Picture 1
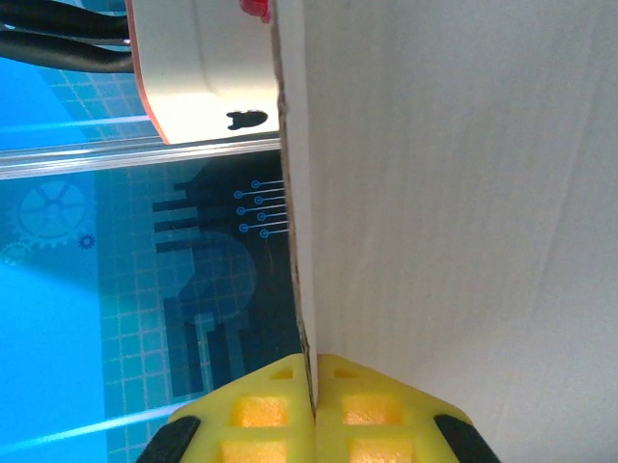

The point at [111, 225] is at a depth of 29 inches.
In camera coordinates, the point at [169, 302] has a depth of 27 inches.
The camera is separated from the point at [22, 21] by 12 inches.
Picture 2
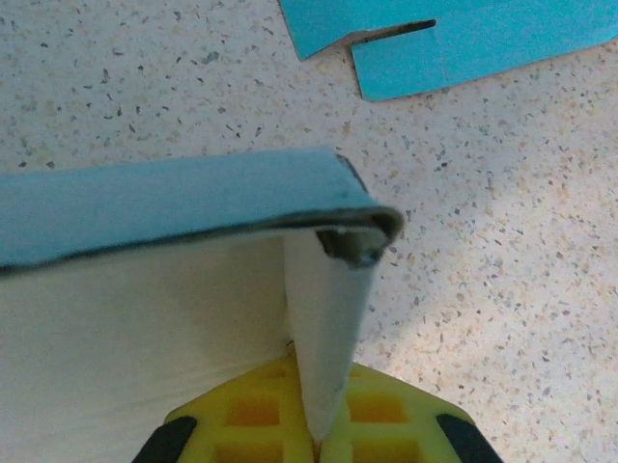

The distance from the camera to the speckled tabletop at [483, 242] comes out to 6 inches.
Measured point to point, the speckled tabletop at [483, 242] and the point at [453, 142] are 2 inches apart.
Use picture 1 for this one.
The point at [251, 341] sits 27 inches from the camera.
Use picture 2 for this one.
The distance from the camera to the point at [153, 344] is 5 inches.
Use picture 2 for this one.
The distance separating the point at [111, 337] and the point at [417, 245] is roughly 5 inches.
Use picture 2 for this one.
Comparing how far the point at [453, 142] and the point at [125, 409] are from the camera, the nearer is the point at [125, 409].
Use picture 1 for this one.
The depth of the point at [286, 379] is 3 inches.
